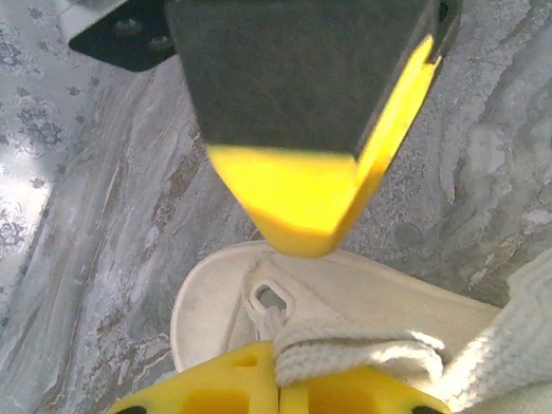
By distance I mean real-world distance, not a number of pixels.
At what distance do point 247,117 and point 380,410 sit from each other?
6.1 cm

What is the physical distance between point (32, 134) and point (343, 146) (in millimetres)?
456

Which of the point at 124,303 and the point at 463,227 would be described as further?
the point at 124,303

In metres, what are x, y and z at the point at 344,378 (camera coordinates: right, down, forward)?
(0.012, 0.030, 0.072)

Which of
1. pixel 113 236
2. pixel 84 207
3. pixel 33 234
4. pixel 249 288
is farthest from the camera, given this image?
pixel 33 234

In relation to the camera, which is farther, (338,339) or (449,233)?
(449,233)

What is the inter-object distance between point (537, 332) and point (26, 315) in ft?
1.352

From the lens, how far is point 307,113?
8.4cm

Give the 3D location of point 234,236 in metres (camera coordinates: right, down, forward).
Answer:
(-0.025, 0.018, 0.253)

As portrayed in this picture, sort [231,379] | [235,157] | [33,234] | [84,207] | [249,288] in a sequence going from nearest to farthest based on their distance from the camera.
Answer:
[231,379], [235,157], [249,288], [84,207], [33,234]

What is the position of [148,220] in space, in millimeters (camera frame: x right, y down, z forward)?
(-97, 10, 314)

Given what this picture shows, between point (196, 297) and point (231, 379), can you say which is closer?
point (231, 379)

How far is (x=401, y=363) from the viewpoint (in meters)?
0.084

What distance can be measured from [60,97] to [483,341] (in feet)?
1.629

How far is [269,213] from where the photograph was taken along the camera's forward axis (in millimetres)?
101

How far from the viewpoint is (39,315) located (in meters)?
0.364

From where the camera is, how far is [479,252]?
0.166 meters

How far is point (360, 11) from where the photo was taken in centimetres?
7.6

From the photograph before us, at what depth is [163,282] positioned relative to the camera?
0.278m

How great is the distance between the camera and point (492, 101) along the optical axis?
7.31 inches

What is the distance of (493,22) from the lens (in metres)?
0.200

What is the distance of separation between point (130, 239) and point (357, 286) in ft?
0.739

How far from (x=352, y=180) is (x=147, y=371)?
22.3 centimetres
